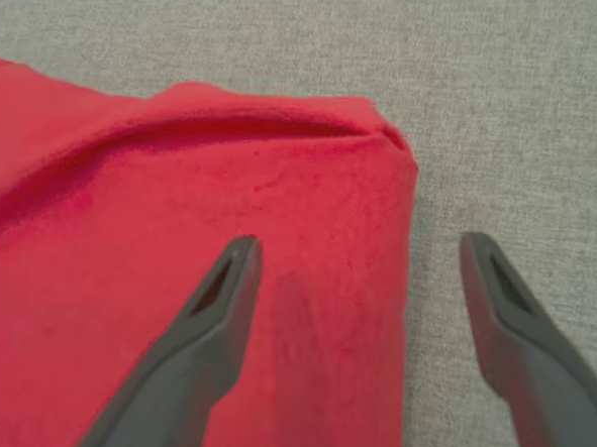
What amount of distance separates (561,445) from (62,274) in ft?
0.448

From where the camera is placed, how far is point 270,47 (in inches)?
7.95

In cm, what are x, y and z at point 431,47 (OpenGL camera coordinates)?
(5.1, 6.6, -18.3)

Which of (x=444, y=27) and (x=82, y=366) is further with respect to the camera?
(x=444, y=27)

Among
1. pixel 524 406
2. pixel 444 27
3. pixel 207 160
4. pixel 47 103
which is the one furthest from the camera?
pixel 444 27

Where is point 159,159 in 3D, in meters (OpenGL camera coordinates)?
(-0.039, 0.018, -0.143)

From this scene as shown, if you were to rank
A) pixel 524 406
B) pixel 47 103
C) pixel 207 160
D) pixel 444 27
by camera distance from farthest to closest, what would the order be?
pixel 444 27 → pixel 47 103 → pixel 207 160 → pixel 524 406

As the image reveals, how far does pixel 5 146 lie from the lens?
0.507 feet

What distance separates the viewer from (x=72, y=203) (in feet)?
0.497

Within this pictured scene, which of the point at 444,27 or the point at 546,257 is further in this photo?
the point at 444,27

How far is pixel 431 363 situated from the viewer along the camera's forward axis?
146mm

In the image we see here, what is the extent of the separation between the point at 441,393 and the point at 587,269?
5.7cm

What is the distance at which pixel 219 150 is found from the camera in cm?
13.8

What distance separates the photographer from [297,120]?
0.131 metres

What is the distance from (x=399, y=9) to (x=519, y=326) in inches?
6.06

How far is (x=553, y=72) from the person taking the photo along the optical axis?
0.546 ft

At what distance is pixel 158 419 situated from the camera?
69mm

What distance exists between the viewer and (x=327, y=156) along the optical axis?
0.427 feet

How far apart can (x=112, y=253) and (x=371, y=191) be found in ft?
0.247

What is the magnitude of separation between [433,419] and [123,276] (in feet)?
0.319

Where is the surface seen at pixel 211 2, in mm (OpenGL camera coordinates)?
(-38, 98, -220)

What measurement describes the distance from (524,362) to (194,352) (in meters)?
0.050
